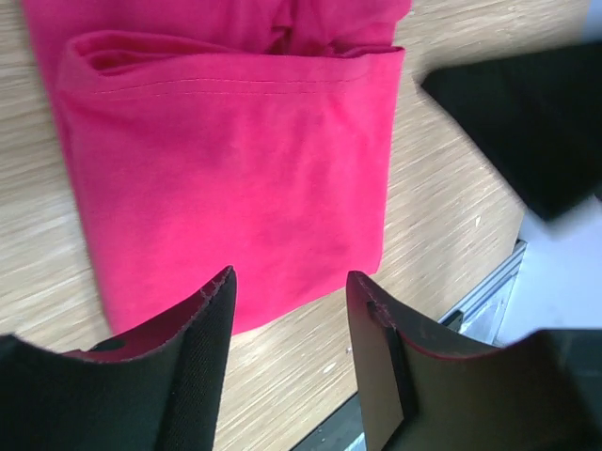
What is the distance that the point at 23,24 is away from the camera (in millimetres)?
137

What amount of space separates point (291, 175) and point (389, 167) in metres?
0.124

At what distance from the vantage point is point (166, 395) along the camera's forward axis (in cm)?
6.5

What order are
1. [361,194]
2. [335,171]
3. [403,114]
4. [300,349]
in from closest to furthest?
[335,171] < [361,194] < [403,114] < [300,349]

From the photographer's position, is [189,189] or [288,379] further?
[288,379]

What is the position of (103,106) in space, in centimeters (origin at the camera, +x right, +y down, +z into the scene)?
(-8.2, -5.0, 15.2)

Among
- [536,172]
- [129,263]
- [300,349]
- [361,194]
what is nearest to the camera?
[536,172]

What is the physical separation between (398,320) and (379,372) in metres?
0.013

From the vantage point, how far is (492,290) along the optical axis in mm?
663

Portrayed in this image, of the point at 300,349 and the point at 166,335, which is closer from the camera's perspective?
the point at 166,335

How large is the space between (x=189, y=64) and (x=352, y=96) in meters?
0.107

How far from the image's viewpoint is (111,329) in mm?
207

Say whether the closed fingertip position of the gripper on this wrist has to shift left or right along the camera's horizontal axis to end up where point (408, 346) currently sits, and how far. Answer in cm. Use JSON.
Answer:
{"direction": "right", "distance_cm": 2.3}

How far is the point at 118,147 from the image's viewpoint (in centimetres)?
16.4

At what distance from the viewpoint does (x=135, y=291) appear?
19.7 cm

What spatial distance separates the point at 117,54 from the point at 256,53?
0.064m

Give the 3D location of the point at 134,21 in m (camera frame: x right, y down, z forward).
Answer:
(-0.070, -0.086, 0.152)

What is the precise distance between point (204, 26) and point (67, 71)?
0.062 m

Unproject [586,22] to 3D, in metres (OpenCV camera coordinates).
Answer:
(0.348, -0.252, 0.448)

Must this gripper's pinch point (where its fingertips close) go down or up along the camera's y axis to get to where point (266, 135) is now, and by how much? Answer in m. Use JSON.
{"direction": "up", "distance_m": 0.069}

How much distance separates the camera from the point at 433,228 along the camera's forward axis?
16.49 inches

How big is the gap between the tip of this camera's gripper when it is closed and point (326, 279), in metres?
0.150

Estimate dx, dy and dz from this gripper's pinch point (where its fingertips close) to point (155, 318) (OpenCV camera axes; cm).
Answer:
(-3.3, 0.4, -5.8)

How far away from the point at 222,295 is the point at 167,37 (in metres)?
0.115

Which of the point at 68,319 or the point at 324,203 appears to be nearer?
the point at 68,319

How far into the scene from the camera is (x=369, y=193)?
282mm

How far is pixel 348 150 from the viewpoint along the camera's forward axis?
251mm
